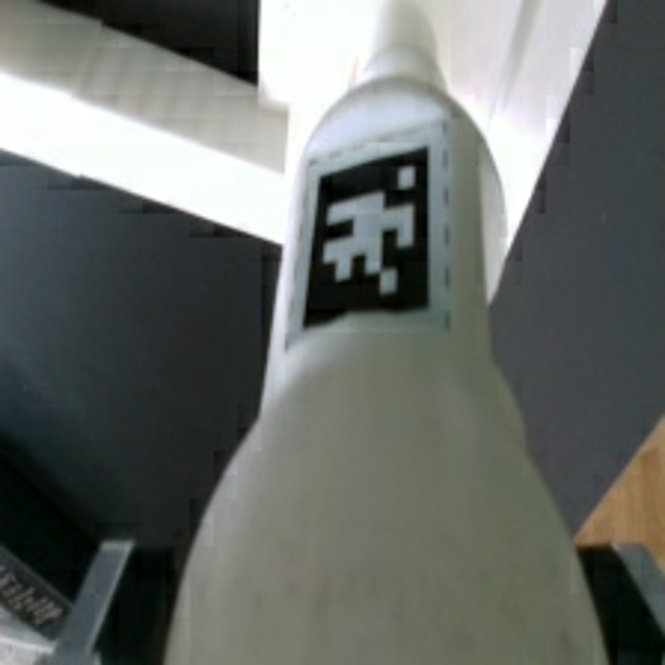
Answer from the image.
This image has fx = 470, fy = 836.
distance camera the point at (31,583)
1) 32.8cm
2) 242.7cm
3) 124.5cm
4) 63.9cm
1
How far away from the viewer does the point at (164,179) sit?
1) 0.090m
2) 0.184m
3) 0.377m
2
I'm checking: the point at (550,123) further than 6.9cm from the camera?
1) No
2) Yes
2
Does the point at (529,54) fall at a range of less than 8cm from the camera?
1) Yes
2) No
2
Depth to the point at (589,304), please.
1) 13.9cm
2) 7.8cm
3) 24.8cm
3
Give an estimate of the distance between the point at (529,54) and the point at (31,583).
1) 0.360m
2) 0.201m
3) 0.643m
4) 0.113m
1
